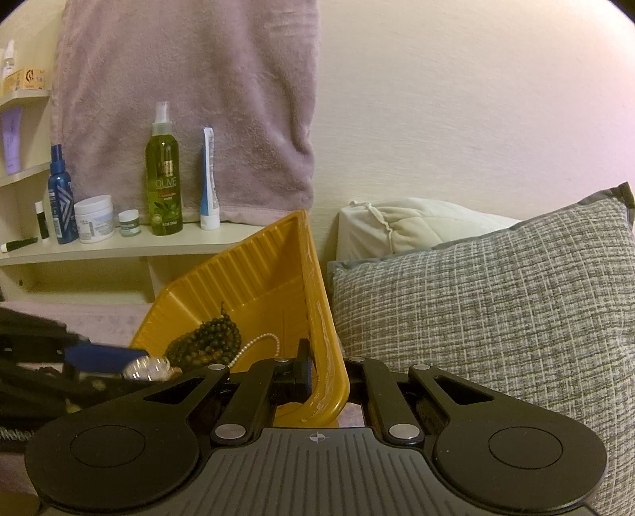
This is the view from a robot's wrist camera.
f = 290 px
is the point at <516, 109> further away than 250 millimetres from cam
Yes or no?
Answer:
yes
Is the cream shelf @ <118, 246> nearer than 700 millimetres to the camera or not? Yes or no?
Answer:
yes
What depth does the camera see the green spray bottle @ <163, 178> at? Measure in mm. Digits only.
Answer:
331
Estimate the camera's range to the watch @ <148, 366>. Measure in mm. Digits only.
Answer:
143
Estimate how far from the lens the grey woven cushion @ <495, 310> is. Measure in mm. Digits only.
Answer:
223
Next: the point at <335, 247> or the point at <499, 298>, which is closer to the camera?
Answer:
point at <499, 298>
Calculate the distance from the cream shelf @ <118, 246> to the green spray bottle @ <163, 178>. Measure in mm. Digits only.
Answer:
107
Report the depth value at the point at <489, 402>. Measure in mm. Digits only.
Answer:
62
